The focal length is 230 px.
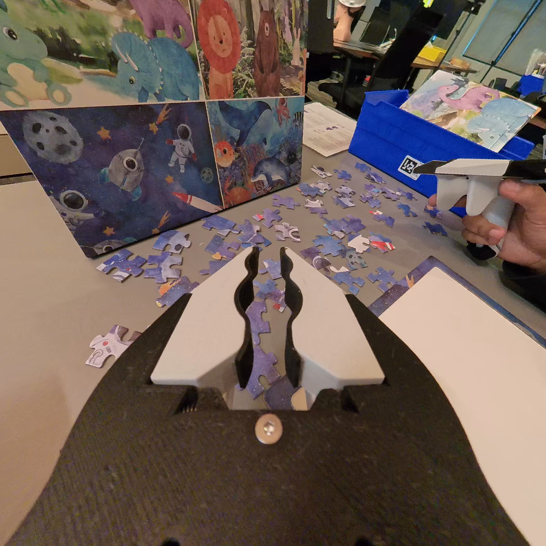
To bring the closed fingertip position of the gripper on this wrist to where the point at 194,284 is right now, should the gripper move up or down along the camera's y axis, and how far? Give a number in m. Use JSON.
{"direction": "down", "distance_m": 0.025}

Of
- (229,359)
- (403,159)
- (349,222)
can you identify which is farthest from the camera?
(403,159)

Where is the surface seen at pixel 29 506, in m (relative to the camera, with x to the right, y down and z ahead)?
(-0.124, 0.118, 0.116)

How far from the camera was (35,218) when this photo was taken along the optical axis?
0.736 ft

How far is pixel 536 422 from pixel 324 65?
2888mm

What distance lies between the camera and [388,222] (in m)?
0.351

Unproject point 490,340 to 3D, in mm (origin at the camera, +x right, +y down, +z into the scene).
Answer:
(236, 73, 248)

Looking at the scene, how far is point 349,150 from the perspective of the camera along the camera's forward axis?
0.494 meters

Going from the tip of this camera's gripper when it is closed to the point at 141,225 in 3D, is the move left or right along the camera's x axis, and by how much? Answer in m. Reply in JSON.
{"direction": "left", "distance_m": 0.130}

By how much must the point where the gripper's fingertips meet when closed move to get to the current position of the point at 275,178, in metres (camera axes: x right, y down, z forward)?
(0.003, -0.122, 0.177)

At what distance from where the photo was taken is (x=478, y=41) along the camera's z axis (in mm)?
4365

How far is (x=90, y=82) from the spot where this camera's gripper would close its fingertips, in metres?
0.179

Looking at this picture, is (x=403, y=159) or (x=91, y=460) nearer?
(x=91, y=460)

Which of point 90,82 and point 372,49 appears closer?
point 90,82

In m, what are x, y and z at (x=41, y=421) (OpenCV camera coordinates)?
(-0.138, 0.088, 0.137)

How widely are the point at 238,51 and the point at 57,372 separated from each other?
0.314 metres

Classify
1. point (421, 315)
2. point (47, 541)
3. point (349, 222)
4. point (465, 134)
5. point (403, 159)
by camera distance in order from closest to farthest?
point (47, 541) → point (421, 315) → point (349, 222) → point (403, 159) → point (465, 134)

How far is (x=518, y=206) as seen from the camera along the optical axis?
0.281 m

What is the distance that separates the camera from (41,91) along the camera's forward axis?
15.0cm

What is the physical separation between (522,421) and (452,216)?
1.083 ft

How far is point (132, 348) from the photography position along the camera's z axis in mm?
72

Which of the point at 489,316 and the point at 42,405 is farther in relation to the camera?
the point at 489,316

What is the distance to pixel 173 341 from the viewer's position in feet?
0.245

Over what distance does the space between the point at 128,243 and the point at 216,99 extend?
0.169 m

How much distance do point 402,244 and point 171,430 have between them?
352mm

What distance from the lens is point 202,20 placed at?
0.640 ft

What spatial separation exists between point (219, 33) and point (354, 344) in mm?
286
